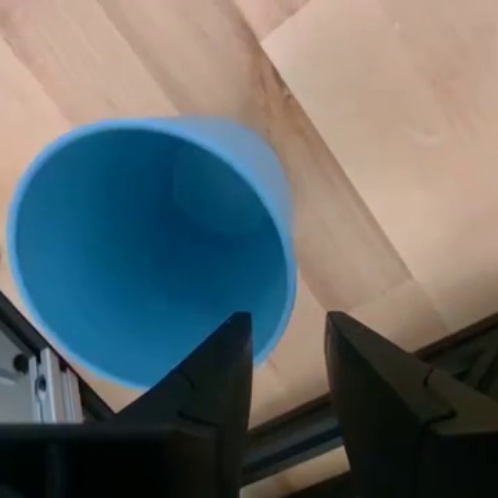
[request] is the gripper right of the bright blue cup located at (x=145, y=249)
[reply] yes
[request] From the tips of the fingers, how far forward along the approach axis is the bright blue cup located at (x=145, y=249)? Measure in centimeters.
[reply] It's 7 centimeters.
